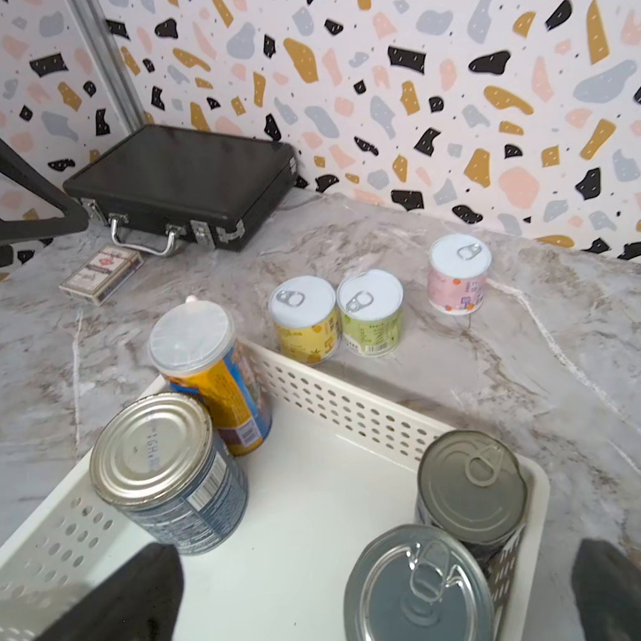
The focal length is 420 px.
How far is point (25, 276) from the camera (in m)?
0.60
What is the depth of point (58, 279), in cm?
59.4
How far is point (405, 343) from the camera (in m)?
0.50
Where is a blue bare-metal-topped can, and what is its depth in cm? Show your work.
Position in the image: (418, 613)
Endpoints: (344, 611), (494, 611)
Size in pixels = 494 - 344 = 150 px
Real size: about 8.5 cm
Distance = focal length * real size / size in pixels = 420 * 8.5 / 150 = 23.8 cm
